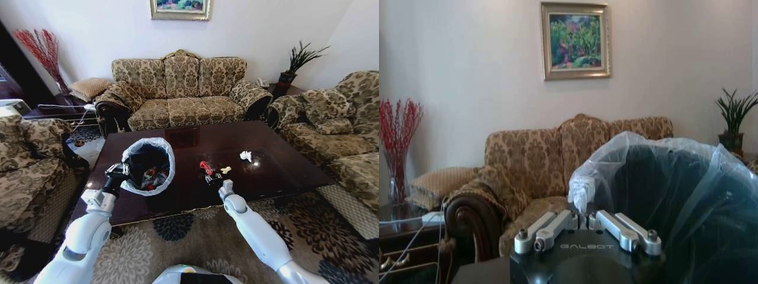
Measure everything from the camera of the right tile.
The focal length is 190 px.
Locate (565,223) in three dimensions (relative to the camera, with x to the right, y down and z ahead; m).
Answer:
(-0.005, 0.062, 0.202)

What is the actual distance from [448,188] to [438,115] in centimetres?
80.4

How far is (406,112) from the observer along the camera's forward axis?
1.91 metres

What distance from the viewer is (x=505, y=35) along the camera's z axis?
6.990 ft

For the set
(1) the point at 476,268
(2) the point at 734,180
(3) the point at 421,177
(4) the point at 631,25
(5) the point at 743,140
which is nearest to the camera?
(2) the point at 734,180

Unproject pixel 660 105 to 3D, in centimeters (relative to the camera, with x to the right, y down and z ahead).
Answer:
(115.6, -37.9, 250.1)

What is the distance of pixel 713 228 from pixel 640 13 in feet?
8.66

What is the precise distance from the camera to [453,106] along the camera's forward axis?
6.707 ft

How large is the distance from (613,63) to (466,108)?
5.684 feet

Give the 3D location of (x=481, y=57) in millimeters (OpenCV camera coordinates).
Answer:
(-971, -708, 2091)

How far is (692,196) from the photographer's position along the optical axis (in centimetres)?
27.5

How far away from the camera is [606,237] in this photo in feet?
0.60

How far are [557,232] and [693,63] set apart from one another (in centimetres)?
305.1

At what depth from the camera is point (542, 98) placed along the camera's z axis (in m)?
2.22

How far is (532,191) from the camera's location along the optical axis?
1831mm

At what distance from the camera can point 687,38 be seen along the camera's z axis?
2565mm

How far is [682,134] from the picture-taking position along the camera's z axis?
2.41 m

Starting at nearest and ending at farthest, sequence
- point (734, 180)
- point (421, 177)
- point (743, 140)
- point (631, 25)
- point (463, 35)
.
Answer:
point (734, 180)
point (421, 177)
point (463, 35)
point (631, 25)
point (743, 140)

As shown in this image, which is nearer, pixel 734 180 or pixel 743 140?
pixel 734 180

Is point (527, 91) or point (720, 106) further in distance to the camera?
point (720, 106)

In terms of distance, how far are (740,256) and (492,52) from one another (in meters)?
2.32

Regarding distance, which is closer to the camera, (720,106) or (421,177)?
(421,177)

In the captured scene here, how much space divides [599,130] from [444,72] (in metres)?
1.71
